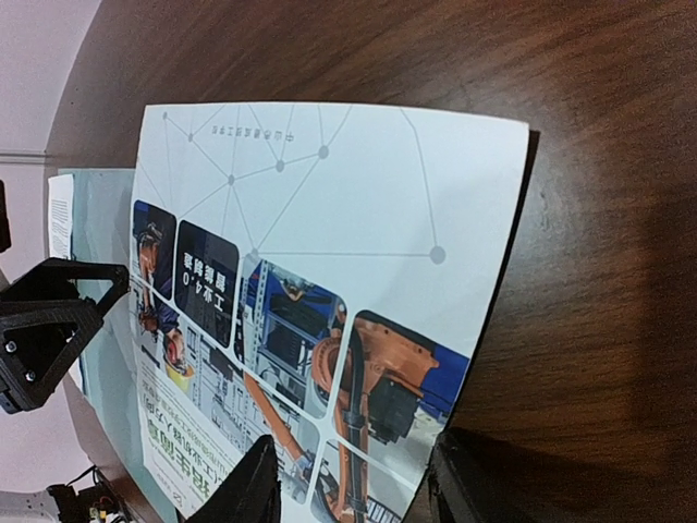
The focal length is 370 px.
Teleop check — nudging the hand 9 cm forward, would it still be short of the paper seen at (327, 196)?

no

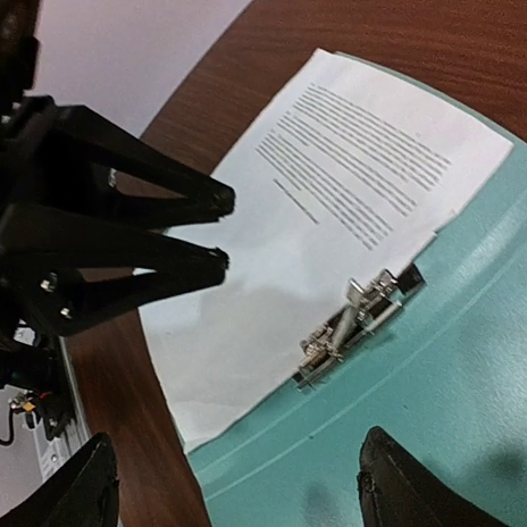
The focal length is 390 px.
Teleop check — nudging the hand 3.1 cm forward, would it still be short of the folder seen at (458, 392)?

yes

